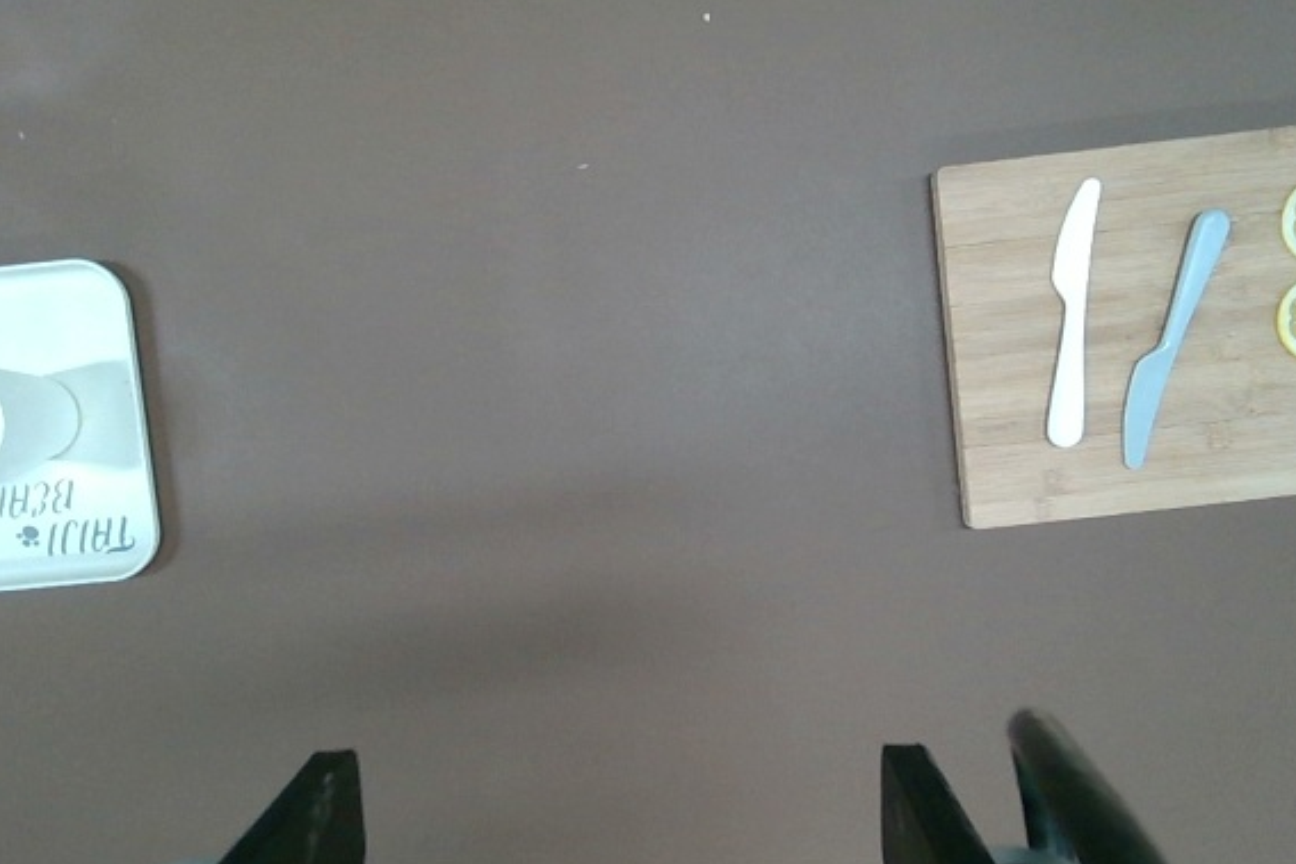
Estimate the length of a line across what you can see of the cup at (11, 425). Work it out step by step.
Physical span ≈ 7.3 cm
Endpoints: (11, 372), (11, 477)
Apparent span = 477 - 372 = 105 px
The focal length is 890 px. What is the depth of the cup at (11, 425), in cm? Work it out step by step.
Depth = focal length × physical span / apparent span = 890 × 7.3 / 105 = 61.9 cm
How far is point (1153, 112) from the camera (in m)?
0.575
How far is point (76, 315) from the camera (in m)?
0.598
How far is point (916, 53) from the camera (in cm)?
57.7
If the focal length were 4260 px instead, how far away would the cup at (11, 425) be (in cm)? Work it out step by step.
Depth = focal length × physical span / apparent span = 4260 × 7.3 / 105 = 296.2 cm
